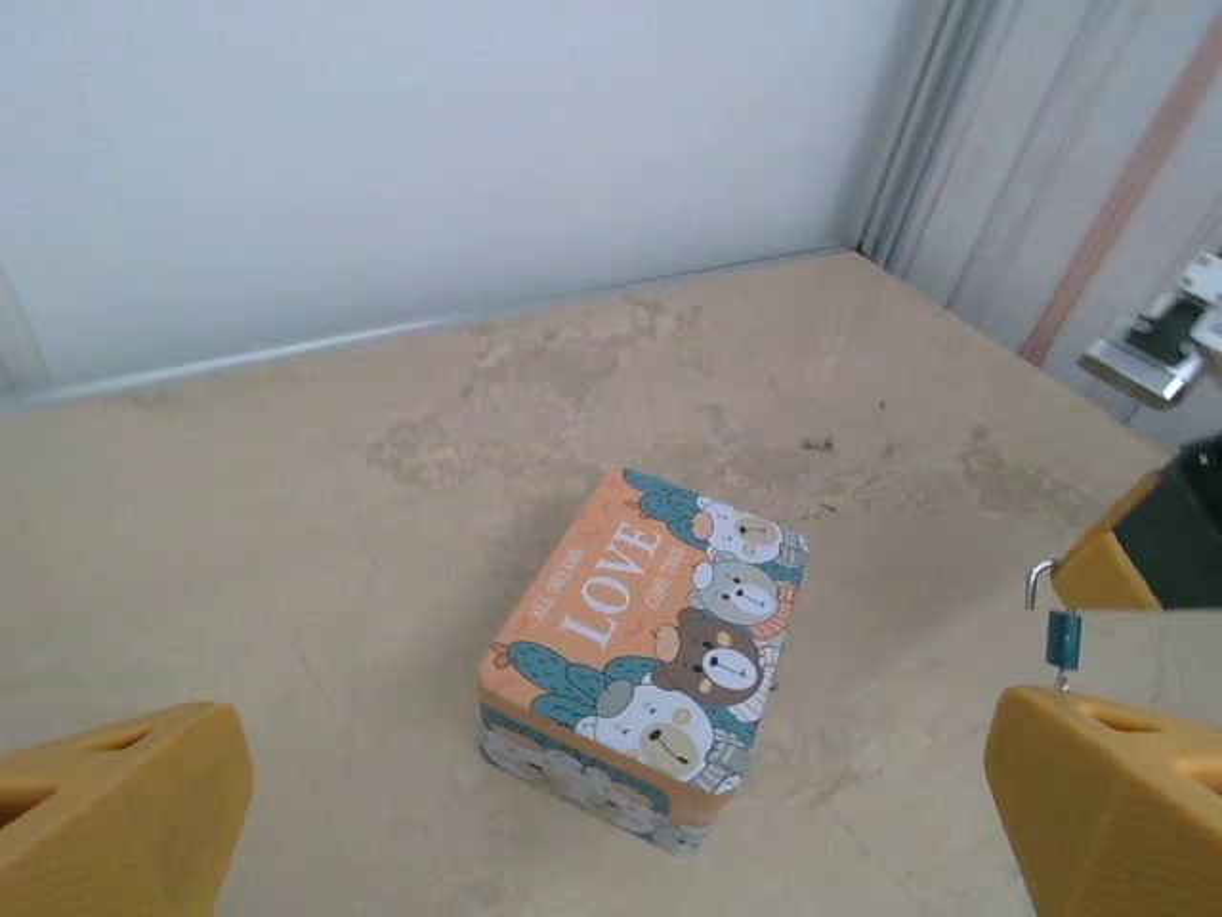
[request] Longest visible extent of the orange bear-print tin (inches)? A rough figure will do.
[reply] 7 in.
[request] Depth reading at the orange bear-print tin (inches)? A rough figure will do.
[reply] 14 in.
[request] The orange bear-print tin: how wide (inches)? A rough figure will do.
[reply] 5 in.
